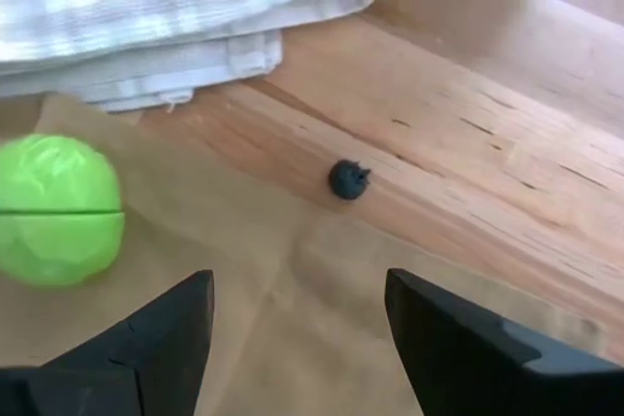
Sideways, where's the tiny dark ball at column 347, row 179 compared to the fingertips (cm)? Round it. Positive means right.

2

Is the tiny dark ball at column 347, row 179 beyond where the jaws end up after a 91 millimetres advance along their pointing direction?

no

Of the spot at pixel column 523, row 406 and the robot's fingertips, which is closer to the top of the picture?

the robot's fingertips

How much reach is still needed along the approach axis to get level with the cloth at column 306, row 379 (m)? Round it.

0.02

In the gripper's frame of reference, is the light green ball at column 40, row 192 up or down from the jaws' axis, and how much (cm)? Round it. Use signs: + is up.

2

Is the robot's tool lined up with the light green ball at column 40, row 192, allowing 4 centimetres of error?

no

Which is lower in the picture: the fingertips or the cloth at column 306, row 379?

the cloth at column 306, row 379

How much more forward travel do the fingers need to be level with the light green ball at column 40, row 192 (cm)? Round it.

2

